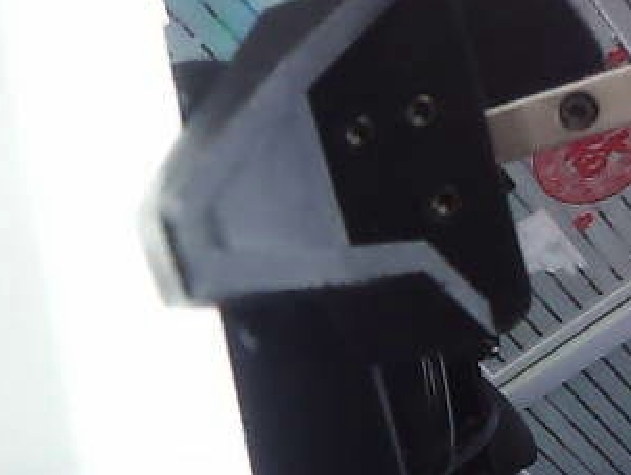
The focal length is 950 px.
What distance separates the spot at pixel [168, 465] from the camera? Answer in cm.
Approximately 8.5 centimetres.
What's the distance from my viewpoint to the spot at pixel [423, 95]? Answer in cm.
Approximately 16.1 centimetres.
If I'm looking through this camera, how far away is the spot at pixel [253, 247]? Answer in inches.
Approximately 4.1 inches.
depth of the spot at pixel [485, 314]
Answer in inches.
Approximately 6.3 inches.
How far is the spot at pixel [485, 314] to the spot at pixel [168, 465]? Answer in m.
Approximately 0.085 metres.
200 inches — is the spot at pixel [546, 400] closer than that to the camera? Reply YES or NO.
YES.
